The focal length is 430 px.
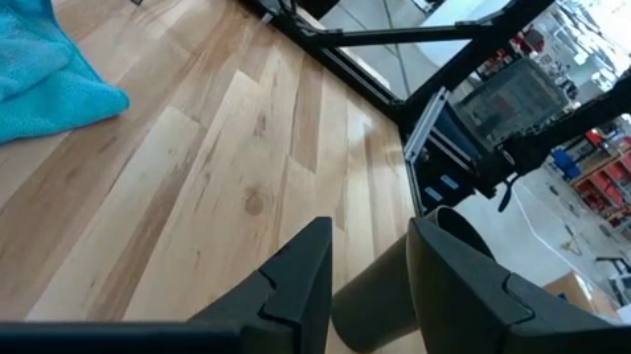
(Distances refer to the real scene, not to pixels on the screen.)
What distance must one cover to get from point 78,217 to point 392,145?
537mm

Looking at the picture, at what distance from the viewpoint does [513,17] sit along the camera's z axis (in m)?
0.69

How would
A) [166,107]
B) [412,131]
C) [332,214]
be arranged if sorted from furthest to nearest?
[412,131]
[332,214]
[166,107]

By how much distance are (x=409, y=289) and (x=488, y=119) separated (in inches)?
121.15

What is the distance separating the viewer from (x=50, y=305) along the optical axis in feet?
0.76

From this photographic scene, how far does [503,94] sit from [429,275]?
128.62 inches

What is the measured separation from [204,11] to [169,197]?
34.1cm

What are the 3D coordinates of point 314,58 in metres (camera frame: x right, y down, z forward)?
(-0.001, -0.204, 0.733)

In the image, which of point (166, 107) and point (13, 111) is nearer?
point (13, 111)

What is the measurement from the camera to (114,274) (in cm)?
26.5

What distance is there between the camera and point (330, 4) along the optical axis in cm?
65.0

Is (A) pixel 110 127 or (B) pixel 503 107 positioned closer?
(A) pixel 110 127

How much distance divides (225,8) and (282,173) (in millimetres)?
310

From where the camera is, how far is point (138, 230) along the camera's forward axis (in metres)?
0.29

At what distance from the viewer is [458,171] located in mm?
863

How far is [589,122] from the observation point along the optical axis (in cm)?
69.9

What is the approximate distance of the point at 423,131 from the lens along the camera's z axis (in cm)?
74.8

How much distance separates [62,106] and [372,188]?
0.37 meters

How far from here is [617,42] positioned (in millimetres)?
4091

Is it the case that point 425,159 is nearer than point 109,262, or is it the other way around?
point 109,262

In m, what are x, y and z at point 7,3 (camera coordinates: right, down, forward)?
(-0.230, -0.130, 0.325)

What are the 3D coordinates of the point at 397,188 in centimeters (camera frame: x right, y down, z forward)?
(12.1, 1.6, 62.4)

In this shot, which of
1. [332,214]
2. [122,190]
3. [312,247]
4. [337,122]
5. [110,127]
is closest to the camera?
[312,247]
